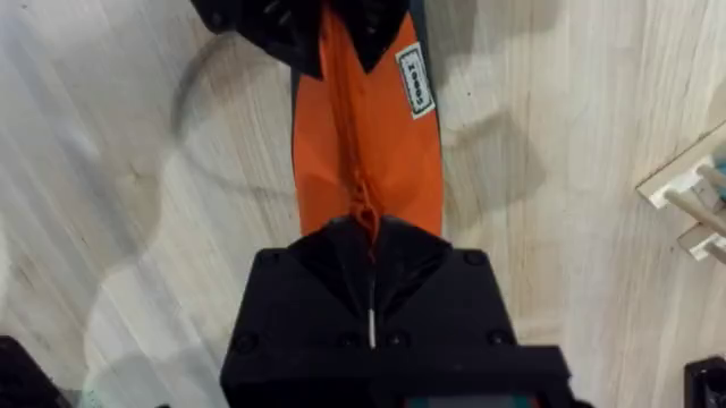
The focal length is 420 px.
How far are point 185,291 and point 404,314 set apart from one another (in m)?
0.266

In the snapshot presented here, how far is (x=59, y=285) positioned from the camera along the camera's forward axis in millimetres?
334

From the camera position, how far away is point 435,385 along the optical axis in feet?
0.340

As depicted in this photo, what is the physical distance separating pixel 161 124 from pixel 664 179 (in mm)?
349

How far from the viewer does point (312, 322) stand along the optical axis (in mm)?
132

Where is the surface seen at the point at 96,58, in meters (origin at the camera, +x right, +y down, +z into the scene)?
(-0.168, -0.087, 0.256)

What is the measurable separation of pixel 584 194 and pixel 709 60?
0.113 metres

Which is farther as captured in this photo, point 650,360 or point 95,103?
point 650,360

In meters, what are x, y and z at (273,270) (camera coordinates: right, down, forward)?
(-0.036, 0.028, 0.159)

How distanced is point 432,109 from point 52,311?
1.160 ft

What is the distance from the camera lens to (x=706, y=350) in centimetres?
38.9

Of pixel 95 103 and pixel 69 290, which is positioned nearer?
pixel 95 103

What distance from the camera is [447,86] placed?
0.887 feet

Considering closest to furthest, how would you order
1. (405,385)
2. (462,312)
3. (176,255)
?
(405,385) < (462,312) < (176,255)

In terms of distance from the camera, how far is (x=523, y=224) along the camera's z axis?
320 mm

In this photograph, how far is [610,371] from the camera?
398 mm

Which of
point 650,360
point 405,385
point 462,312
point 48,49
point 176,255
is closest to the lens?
point 405,385

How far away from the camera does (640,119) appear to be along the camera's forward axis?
284mm

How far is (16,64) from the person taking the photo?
10.09 inches

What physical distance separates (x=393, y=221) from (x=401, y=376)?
0.302ft

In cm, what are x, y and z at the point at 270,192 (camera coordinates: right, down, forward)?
(-7.1, -0.4, 30.1)

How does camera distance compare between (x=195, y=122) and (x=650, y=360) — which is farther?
(x=650, y=360)

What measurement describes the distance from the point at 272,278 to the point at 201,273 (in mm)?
206
